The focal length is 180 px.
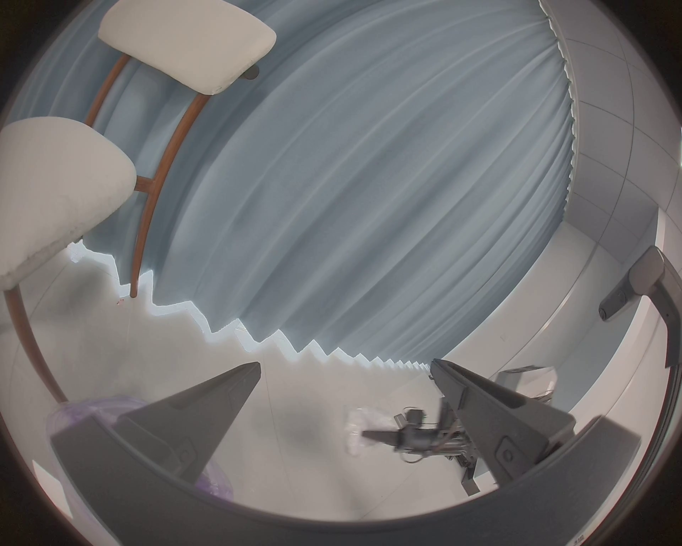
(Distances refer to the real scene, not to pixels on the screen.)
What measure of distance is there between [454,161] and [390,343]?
41.86 inches

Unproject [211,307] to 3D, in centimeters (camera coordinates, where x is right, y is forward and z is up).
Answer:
(-41.6, 51.7, -10.7)

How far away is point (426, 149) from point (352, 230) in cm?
33.4

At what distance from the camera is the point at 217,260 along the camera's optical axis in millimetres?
488

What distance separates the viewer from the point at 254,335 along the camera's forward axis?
645mm

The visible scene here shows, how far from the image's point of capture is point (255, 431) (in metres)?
0.41

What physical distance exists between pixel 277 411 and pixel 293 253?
54.2cm

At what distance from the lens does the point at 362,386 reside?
0.94 m

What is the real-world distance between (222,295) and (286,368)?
0.41 meters

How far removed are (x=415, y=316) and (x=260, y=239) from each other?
937 millimetres

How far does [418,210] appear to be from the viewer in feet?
2.00

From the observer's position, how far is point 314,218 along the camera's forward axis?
0.54m

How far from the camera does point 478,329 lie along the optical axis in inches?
73.06

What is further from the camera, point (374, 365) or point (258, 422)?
point (374, 365)

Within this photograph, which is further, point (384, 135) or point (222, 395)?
point (384, 135)

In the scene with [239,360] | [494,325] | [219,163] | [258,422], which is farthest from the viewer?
[494,325]

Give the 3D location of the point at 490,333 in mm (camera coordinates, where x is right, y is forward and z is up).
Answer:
(1771, 1752, -706)

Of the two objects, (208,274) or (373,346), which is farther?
(373,346)

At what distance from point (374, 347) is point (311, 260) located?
2.594 feet

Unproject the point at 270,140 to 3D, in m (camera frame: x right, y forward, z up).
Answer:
(-0.162, 0.353, 0.309)

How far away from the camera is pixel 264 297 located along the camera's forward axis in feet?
2.02

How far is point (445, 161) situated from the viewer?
0.55 metres

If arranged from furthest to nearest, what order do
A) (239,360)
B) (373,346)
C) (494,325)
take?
(494,325) > (373,346) > (239,360)
